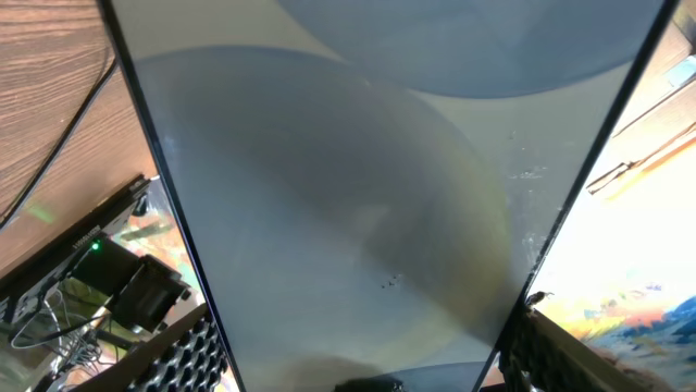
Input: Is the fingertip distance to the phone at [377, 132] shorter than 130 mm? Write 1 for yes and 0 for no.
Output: 1
